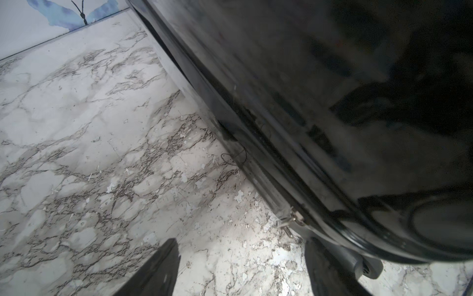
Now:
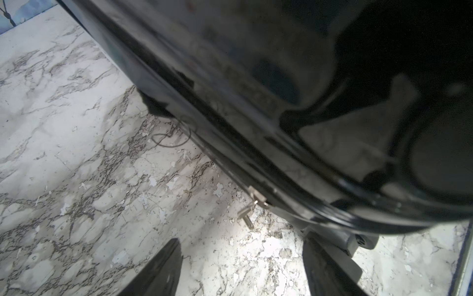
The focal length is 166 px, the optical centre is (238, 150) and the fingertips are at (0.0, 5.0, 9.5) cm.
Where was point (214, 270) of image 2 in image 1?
[226, 266]
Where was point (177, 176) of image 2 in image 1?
[205, 177]
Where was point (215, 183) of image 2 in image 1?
[237, 189]
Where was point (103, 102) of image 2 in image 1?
[151, 102]
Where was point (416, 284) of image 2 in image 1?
out of view
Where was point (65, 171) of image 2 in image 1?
[114, 156]
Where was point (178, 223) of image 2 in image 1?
[201, 218]
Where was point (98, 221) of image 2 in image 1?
[135, 203]
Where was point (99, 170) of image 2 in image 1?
[141, 160]
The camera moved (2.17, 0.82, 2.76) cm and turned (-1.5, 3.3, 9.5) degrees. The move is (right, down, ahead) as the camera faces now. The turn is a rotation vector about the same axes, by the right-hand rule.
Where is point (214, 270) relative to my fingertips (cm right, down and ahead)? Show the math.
Match in image 1: (226, 266)
Lens distortion: small
Without the rotation = (226, 266) rotated by (1.5, -3.3, -9.5) degrees = (235, 261)
Disparity in x = 235 - 214 = 21 px
Pixels from centre = 235 - 238 = -3 px
Depth = (focal length · move right - pixels from centre · move ahead) / disparity = (166 · 2.17 - (-3) · 2.76) / 21 = (360.22 - (-8.28)) / 21 = 368.5 / 21 = 17.5 cm
Right of the camera ≈ -2.5 cm
Down from the camera ≈ 11.8 cm
Offset = (right, down, depth) - fingertips = (-2.5, 11.8, 17.5) - (0.0, 5.0, 9.5) = (-2.5, 6.8, 8.0) cm
Would closing now pinch that exact spot? no
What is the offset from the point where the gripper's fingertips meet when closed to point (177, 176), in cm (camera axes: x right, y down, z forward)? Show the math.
Match in image 1: (205, 177)
Lens distortion: small
Without the rotation = (205, 177) rotated by (1.5, -3.3, -9.5) degrees = (200, 179)
Disparity in x = 200 - 177 = 23 px
Pixels from centre = 200 - 238 = -38 px
Depth = (focal length · move right - pixels from centre · move ahead) / disparity = (166 · 2.17 - (-38) · 2.76) / 23 = (360.22 - (-104.88)) / 23 = 465.1 / 23 = 20.2 cm
Right of the camera ≈ -7.4 cm
Down from the camera ≈ 2.9 cm
Offset = (right, down, depth) - fingertips = (-7.4, 2.9, 20.2) - (0.0, 5.0, 9.5) = (-7.4, -2.1, 10.7) cm
Would closing now pinch that exact spot? no
